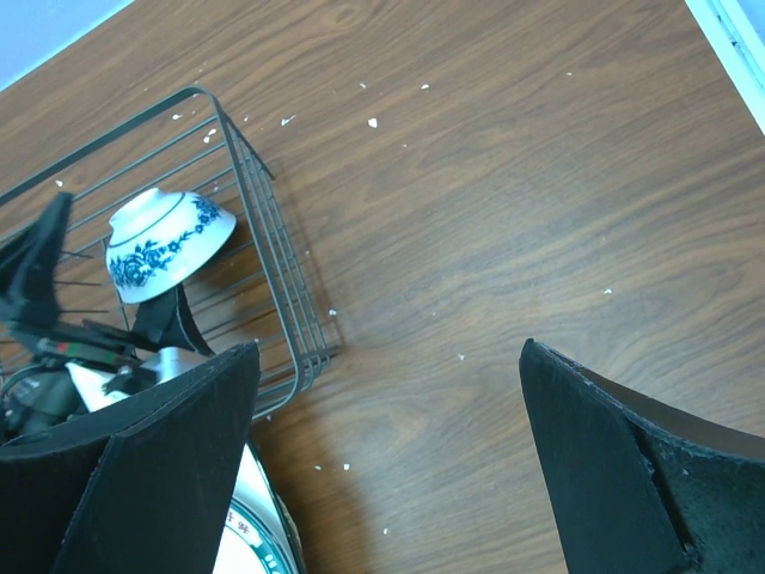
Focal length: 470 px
Question: If this photo were mirrored left to right, would the part of the dish rack @ (248, 295) end up on the right half?
Answer: Yes.

Question: To tow the bowl @ (165, 236) further from the centre of the photo, which side of it should the rope be tied to, right or left?
Answer: Left.

Question: Would pulling the bowl @ (165, 236) to the left bring it closer to the centre of the photo?
Answer: No.

